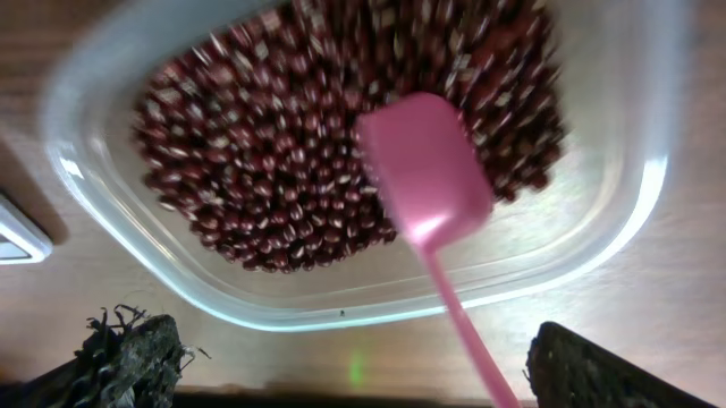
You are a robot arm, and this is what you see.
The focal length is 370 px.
The move that takes the tool tip to the scoop, in its own frame, is 2 centimeters to the right, 3 centimeters up and 4 centimeters forward.
